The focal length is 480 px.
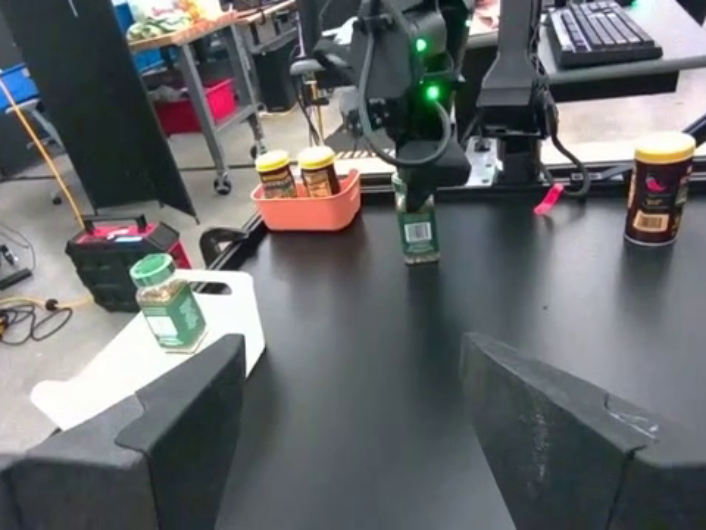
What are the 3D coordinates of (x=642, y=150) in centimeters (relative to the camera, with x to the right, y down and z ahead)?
(28.8, -11.4, 50.2)

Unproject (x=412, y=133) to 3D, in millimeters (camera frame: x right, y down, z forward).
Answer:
(56, -125, 461)

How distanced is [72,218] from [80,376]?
335.7 cm

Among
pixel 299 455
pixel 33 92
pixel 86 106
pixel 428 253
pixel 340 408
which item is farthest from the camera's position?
pixel 33 92

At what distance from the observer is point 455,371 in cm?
43.7

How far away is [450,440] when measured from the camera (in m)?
0.378

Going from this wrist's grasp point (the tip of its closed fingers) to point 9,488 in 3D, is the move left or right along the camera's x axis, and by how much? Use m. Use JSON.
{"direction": "left", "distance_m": 0.026}

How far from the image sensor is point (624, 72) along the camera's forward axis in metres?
0.861

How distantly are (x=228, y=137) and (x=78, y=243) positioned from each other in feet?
6.954

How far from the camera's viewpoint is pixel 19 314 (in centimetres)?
230.4

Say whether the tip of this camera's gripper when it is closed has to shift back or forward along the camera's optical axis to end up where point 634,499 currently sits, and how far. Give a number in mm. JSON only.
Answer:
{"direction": "back", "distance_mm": 50}

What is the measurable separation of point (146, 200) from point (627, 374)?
121.89 inches

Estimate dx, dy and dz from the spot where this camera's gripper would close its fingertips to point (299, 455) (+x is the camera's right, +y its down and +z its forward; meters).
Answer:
(-0.045, 0.137, 0.279)

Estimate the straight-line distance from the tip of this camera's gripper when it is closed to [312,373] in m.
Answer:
0.367

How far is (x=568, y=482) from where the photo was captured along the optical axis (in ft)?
0.234

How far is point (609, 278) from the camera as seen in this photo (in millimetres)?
505

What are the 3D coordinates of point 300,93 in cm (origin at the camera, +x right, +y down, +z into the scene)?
(-12.9, -41.9, 116.1)

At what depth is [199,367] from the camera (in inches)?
3.24

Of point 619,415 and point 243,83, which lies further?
point 243,83

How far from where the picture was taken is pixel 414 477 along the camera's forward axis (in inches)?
14.02

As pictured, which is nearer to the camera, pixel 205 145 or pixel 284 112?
pixel 205 145

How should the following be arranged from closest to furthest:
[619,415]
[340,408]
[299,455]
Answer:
[619,415], [299,455], [340,408]

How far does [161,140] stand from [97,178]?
2.645 feet

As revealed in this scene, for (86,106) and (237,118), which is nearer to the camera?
(86,106)

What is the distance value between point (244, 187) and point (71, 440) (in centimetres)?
316.1

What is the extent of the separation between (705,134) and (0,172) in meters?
5.451

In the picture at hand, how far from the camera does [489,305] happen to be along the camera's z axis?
1.648 feet
